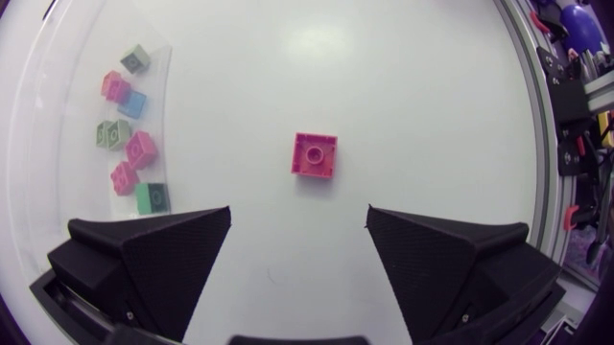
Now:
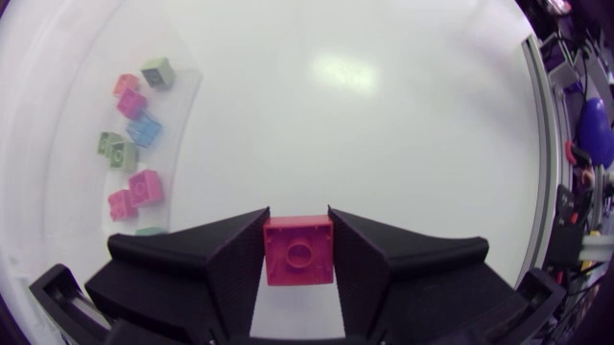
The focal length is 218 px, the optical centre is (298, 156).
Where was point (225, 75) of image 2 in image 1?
[191, 48]
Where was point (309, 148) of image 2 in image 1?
[269, 71]
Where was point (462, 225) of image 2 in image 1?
[442, 100]
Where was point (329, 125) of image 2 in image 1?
[281, 49]
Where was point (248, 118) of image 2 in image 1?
[215, 69]
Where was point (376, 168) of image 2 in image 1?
[332, 68]
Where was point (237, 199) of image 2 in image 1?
[220, 134]
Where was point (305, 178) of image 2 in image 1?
[272, 95]
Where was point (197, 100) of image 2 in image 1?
[173, 75]
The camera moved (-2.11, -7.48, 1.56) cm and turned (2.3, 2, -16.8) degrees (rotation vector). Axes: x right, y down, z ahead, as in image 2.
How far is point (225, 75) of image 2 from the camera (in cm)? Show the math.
Same point in image 1: (191, 48)
Lens distortion: too large to triangulate
Estimated depth: about 21.4 cm
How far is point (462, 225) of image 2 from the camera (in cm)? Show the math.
Same point in image 1: (442, 100)
Lens distortion: too large to triangulate
Estimated depth: about 16.3 cm
